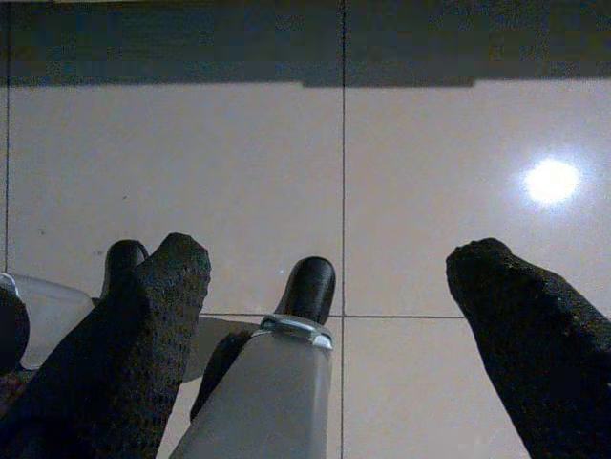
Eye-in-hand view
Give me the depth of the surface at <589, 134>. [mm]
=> about 599 mm
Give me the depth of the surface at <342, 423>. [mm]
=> about 599 mm
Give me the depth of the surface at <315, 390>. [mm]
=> about 205 mm
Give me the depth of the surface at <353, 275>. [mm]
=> about 610 mm
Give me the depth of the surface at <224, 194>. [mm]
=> about 622 mm
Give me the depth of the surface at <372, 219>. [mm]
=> about 610 mm
